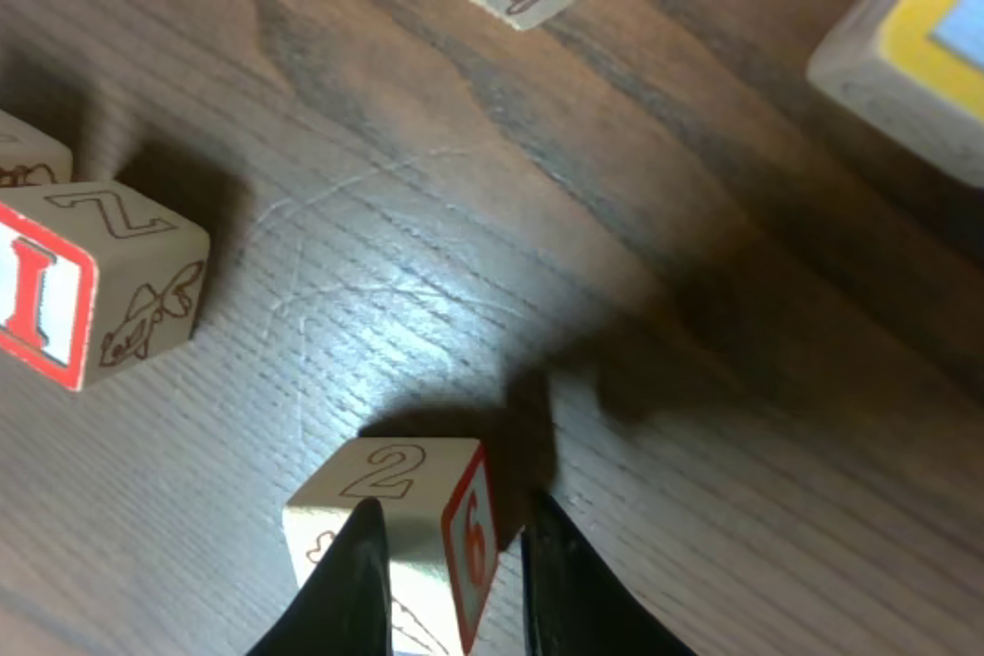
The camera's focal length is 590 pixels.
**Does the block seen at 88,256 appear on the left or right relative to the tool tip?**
I'd say left.

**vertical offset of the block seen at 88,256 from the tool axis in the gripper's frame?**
The gripper should go 4.0 cm up.

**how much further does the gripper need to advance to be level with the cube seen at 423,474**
Estimated 1.6 cm.

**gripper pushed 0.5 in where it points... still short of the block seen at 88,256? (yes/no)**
Yes

